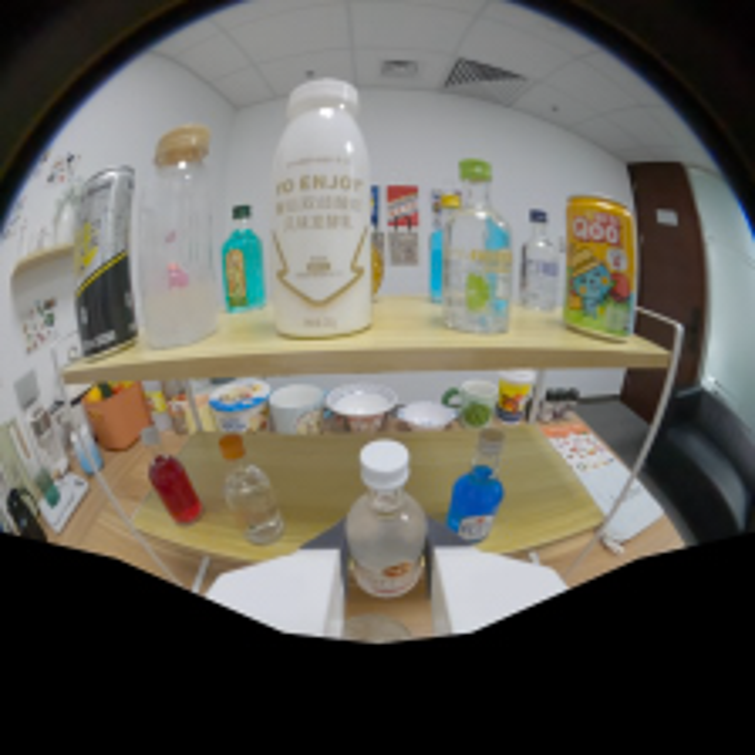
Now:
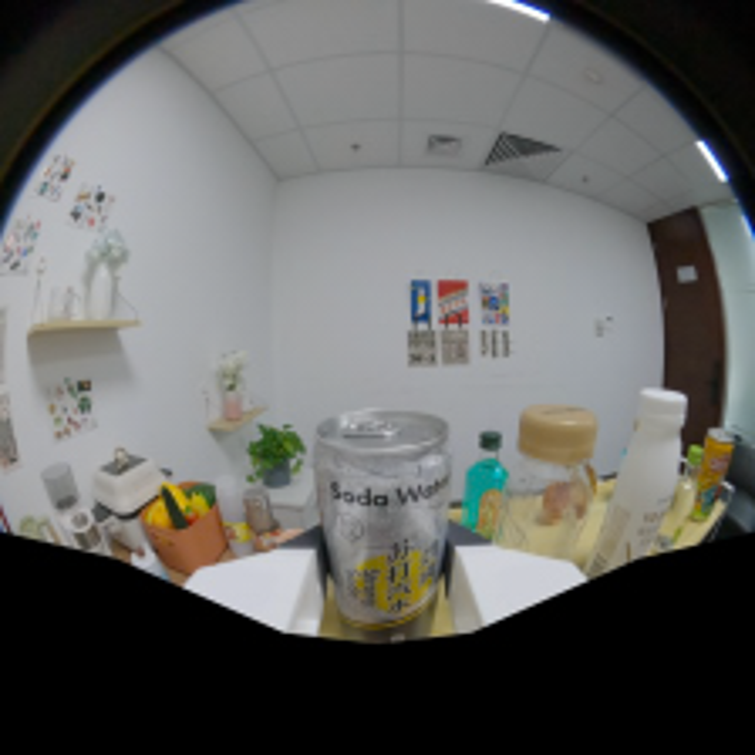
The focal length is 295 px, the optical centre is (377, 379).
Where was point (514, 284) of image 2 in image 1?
[468, 192]
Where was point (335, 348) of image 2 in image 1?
hidden
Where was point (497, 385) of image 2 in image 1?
hidden
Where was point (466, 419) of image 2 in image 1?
hidden
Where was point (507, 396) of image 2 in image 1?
hidden
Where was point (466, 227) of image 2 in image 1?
[420, 138]
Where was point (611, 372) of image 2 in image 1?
hidden
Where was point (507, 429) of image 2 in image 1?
hidden
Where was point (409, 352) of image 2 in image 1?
hidden
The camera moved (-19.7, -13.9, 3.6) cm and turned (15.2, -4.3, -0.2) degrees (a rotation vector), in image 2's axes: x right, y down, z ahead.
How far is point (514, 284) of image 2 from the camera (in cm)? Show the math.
Match in image 1: (468, 192)
Lens distortion: too large to triangulate
Estimated depth ≈ 180.4 cm
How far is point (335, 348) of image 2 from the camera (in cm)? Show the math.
Match in image 1: hidden, so can't triangulate
Estimated depth ≈ 192.2 cm
